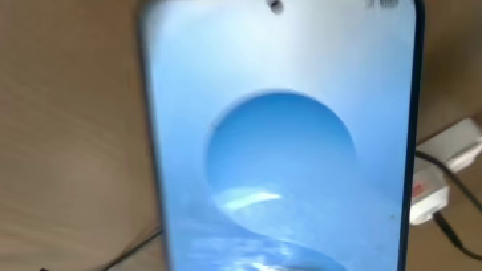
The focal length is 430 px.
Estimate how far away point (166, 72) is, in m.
0.120
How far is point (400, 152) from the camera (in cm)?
12.5
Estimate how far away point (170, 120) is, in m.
0.125
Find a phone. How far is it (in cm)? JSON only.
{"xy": [282, 64], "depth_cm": 11.7}
